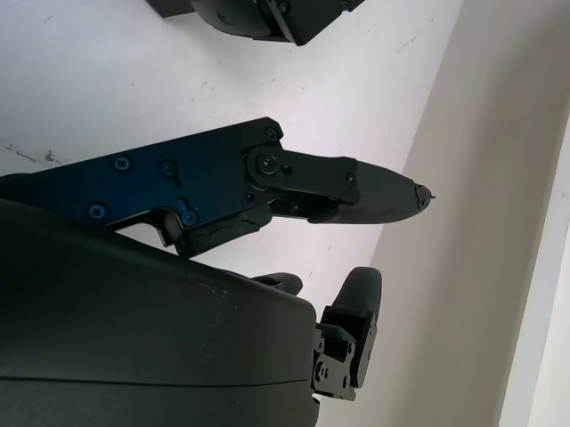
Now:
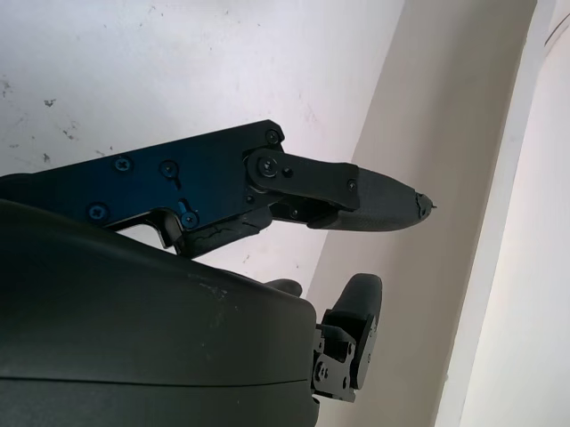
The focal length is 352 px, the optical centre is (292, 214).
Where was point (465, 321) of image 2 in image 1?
[516, 391]
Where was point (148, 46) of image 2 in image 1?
[197, 118]
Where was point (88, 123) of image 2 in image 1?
hidden
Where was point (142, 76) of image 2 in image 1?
hidden
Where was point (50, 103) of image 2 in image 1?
hidden
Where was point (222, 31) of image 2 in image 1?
[267, 96]
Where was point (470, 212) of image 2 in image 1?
[518, 266]
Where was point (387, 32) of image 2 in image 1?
[428, 79]
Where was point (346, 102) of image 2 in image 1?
[385, 151]
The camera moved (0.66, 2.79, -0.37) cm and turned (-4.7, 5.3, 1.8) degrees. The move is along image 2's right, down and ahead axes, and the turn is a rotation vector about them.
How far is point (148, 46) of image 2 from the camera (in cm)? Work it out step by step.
In image 1: (197, 118)
Lens distortion: small
Without the rotation = (197, 118) rotated by (4.7, -5.3, -1.8) degrees = (154, 86)
Parallax in y = 86 - 46 = 40 px
Pixels from centre = 86 - 214 = -128 px
Depth = (focal length × move down - pixels from centre × move ahead) / parallax = (352 × 2.79 - (-128) × (-0.37)) / 40 = (982.08 - 47.36) / 40 = 934.72 / 40 = 23.4 cm
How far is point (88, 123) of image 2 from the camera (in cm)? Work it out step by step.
In image 1: hidden, so can't triangulate
Depth ≈ 20.0 cm
